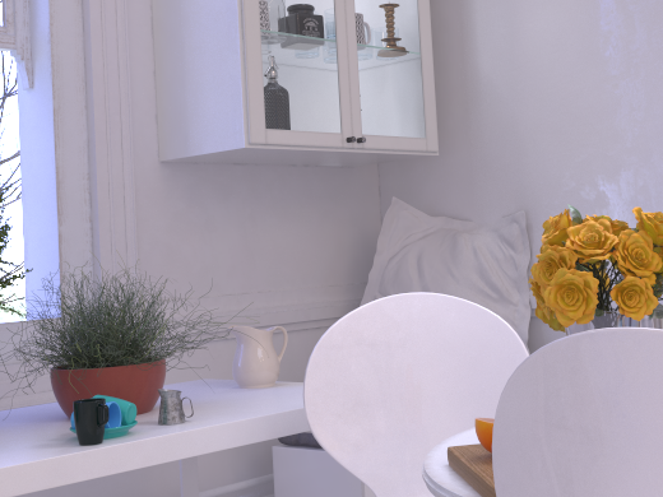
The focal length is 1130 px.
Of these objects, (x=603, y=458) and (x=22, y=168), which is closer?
(x=603, y=458)

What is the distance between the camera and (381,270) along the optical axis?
12.3 feet

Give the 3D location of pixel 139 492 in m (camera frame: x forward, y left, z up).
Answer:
(3.29, 0.53, -0.68)

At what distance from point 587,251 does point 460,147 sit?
89.2 inches

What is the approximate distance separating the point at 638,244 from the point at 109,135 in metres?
2.04

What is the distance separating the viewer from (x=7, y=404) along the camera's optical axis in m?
3.01

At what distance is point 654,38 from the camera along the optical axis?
3.23m

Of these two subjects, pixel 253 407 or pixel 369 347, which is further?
pixel 253 407

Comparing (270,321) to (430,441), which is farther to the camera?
(270,321)

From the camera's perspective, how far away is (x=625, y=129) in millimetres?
3319

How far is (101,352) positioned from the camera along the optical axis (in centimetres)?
242

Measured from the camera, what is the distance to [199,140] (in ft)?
10.6

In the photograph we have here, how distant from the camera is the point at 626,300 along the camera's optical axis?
1.50 metres

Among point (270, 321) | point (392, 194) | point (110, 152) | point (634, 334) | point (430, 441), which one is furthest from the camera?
point (392, 194)

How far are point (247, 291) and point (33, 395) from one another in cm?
78

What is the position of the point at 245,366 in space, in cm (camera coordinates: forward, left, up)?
(278, 20, -28)

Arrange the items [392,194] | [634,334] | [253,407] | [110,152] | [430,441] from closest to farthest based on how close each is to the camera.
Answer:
[634,334] < [430,441] < [253,407] < [110,152] < [392,194]

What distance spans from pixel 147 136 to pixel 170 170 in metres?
0.12

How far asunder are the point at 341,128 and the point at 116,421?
1.44 metres

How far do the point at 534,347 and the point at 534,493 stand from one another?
2.52m

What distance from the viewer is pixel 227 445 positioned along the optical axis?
222 cm

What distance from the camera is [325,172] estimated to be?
386 centimetres

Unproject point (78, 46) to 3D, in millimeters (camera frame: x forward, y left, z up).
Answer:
(3250, 710, 572)
